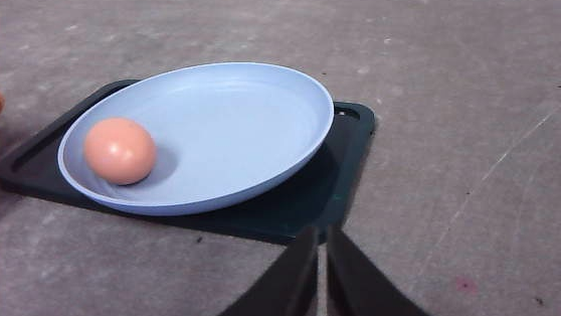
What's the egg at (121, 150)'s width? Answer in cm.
4.8
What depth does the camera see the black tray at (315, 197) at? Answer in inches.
12.1
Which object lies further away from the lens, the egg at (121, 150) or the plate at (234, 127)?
plate
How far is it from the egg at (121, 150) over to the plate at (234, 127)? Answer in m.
0.098
